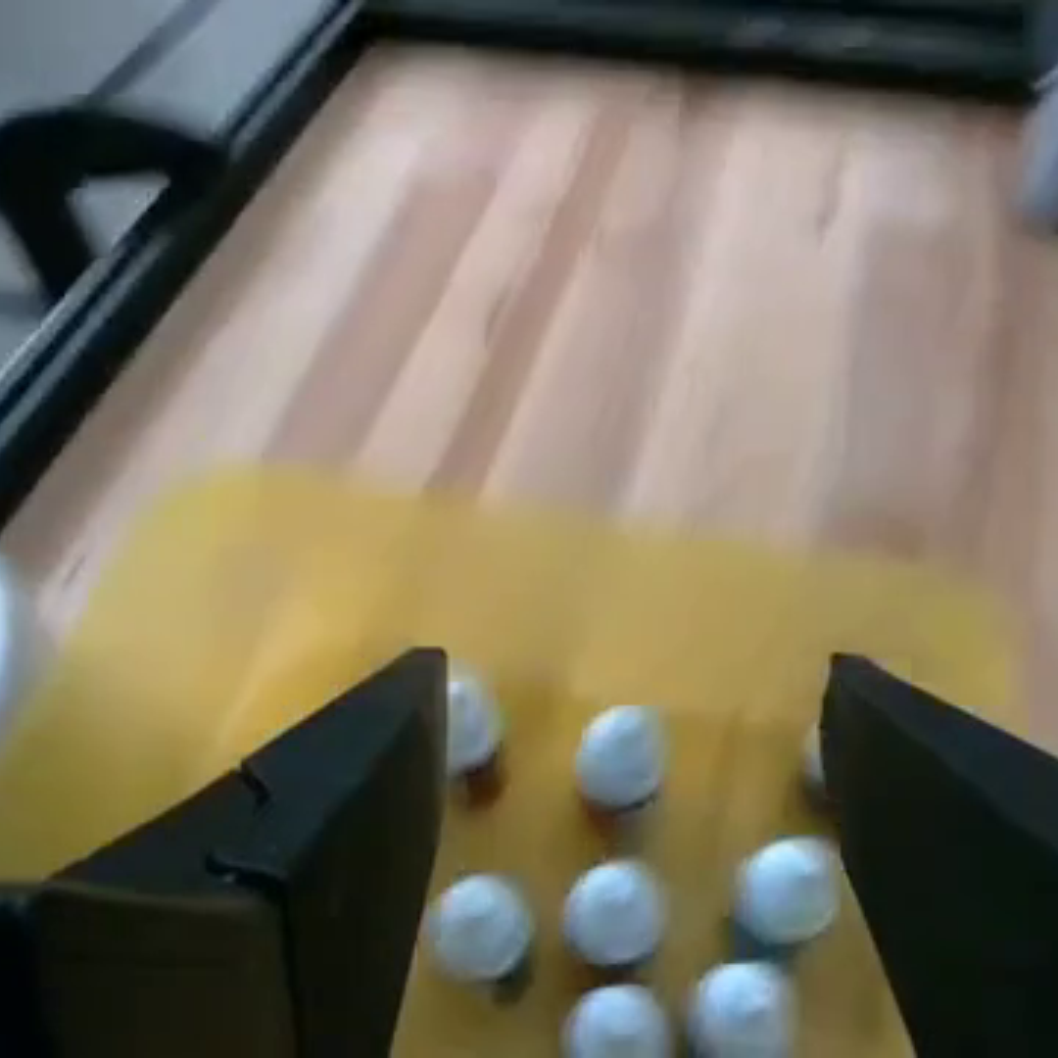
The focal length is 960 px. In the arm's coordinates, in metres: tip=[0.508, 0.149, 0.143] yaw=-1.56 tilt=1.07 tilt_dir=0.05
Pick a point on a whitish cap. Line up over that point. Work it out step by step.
Whitish cap: at (612, 906)
Where the gripper would land: (652, 971)
Offset right in the image ≈ -0.007 m
Offset up in the image ≈ 0.009 m
Image right, in the arm's axes = (cos(yaw), sin(yaw)) = (cos(-1.56), sin(-1.56)) = (0.011, -1.000)
Image up, in the arm's axes = (-sin(yaw), cos(yaw)) = (1.000, 0.011)
Move = offset right × image right + offset up × image up = -0.007 × (0.011, -1.000) + 0.009 × (1.000, 0.011) = (0.009, 0.007) m
New position = tip + move = (0.508, 0.149) + (0.009, 0.007) = (0.517, 0.156) m
Length of the move = √(0.009² + 0.007²) = 0.011 m
Lined up already (within 0.02 m)? 0.011 < 0.02, so yes
